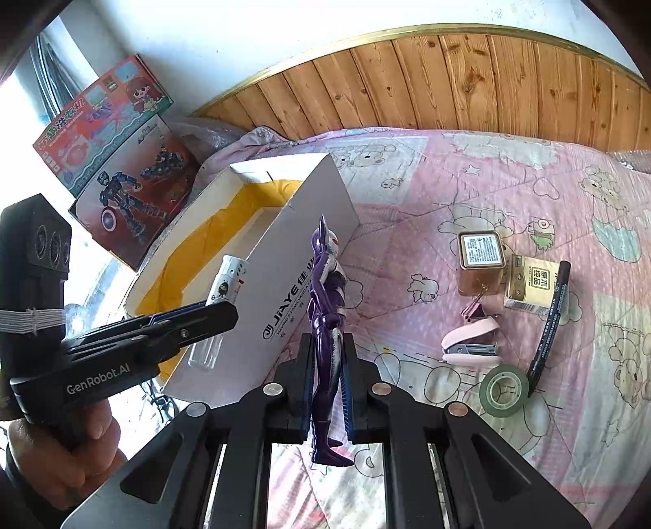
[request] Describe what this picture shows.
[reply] A hand-held black gripper has its jaws around a shiny purple figure-like object above a pink patterned bedspread, with an open white box, a pink stapler, a brown jar, a small carton, a roll of tape and a black pen-like object around it.
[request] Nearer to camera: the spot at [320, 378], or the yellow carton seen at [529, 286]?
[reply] the spot at [320, 378]
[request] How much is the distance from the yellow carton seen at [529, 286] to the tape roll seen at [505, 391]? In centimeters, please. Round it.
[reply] approx. 10 cm
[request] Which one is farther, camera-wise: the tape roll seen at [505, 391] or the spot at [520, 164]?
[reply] the spot at [520, 164]
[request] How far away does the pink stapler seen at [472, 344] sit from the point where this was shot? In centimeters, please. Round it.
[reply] approx. 19 cm
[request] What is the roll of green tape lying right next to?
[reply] a black pen-like object
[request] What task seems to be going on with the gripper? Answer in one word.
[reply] grasping
